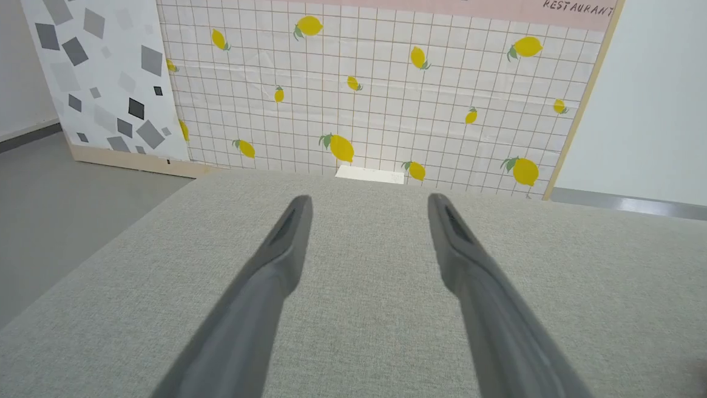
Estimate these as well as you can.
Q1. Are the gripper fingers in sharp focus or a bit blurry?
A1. A bit blurry

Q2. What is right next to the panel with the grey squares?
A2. The white grid backdrop with lemons on it is right next to that panel.

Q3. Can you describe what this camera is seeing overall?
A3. Two dark gripper fingers reach out over a mostly empty, grey speckled surface. Behind it stands a white grid-patterned backdrop decorated with yellow lemons, with a pink strip along the top. A panel with scattered grey squares is on the left, and a pale wall is visible on the right.

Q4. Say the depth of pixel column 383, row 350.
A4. 23.0 cm

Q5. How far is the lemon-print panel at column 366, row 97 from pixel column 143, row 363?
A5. 80.6 cm

